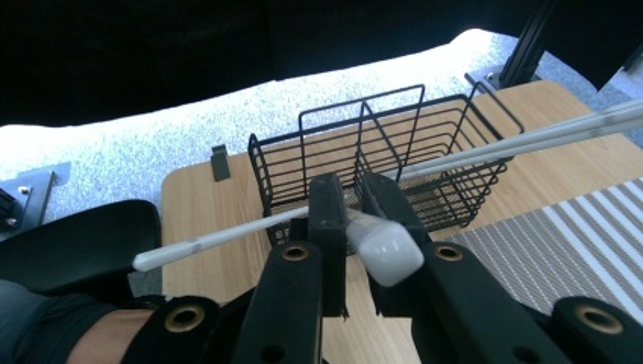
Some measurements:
Report the point-to-point distance between the surface at column 595, row 132 and the surface at column 434, row 215. Measure in inches. Answer: 7.1 in.
Please tell me whether the surface at column 382, row 26 or the surface at column 434, row 215 is farther from the camera. Answer: The surface at column 382, row 26.
The surface at column 595, row 132 or the surface at column 223, row 78, farther from camera? Answer: The surface at column 223, row 78.
Tell me the distance between the camera and the surface at column 589, row 16. Measure in inches. Answer: 42.7 in.
I want to know how far the surface at column 251, row 268 is from the camera. Measure in inches. Answer: 13.6 in.
How far away does the surface at column 338, row 41 sit from the point where this was shot in inches? Answer: 45.9 in.
The surface at column 338, row 41 and the surface at column 223, row 78: distance in inches? Answer: 16.7 in.
Find the distance between the surface at column 589, row 16 and the surface at column 382, row 26. Measure in inches. Answer: 26.4 in.
